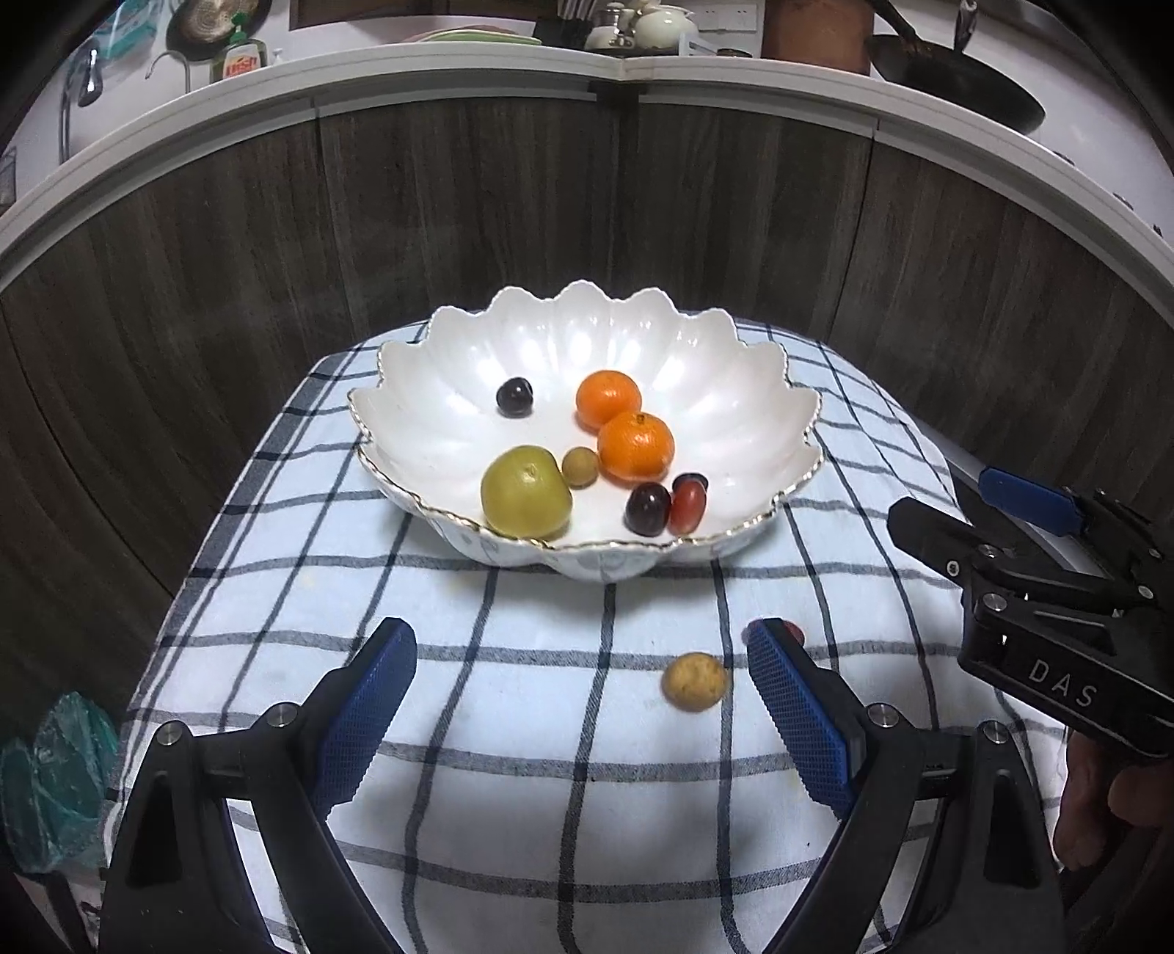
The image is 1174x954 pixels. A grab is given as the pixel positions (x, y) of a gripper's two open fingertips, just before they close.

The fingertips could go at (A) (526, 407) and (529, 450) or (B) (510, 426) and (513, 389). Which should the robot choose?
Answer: B

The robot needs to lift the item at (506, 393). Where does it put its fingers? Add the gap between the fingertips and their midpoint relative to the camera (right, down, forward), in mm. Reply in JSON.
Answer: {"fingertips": [[472, 409], [560, 407]], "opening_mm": 65, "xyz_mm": [-48, -67, 321]}

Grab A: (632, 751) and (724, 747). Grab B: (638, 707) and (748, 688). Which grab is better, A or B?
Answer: B

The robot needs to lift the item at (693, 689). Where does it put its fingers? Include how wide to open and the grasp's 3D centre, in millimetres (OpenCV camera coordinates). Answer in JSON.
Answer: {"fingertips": [[649, 685], [734, 684]], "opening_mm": 40, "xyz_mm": [49, 83, 185]}

